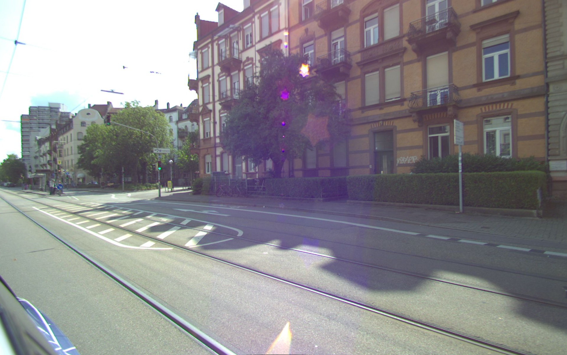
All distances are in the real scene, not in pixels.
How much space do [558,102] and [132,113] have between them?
45.9 metres

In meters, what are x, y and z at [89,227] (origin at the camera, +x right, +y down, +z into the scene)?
(-6.23, 1.61, 9.66)

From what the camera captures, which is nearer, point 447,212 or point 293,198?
point 447,212

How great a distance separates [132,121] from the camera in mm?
48428

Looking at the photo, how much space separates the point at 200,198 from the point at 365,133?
510 inches

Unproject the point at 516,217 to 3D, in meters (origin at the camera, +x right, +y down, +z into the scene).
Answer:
(6.99, 1.18, 8.66)

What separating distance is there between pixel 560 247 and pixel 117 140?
5152 cm

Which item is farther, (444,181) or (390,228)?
(444,181)

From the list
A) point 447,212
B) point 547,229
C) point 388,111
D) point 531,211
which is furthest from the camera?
point 388,111

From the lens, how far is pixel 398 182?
11649 millimetres

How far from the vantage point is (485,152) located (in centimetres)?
1439

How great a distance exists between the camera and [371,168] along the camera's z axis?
18.3m

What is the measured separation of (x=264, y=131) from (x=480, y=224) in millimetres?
10377

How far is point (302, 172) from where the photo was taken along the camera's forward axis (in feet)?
73.2

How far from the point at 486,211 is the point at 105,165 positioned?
2075 inches

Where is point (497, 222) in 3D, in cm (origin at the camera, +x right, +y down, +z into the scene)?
(612, 126, 826)

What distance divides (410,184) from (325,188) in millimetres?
4588

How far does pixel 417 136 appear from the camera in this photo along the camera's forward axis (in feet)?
53.9

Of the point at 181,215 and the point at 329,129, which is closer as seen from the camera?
the point at 181,215

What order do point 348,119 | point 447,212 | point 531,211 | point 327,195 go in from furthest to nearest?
point 348,119
point 327,195
point 447,212
point 531,211

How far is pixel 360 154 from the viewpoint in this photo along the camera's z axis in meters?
18.9

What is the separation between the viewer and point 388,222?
901cm

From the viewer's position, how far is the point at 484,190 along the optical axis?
374 inches
